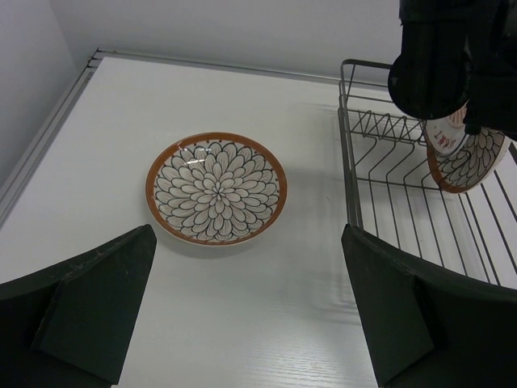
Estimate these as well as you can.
The round petal-patterned plate at (216,186): how wide? A rough figure will do.
20 centimetres
Tell me the distance from the viewpoint to the round petal-patterned plate at (216,186). A rough figure will do.
49 centimetres
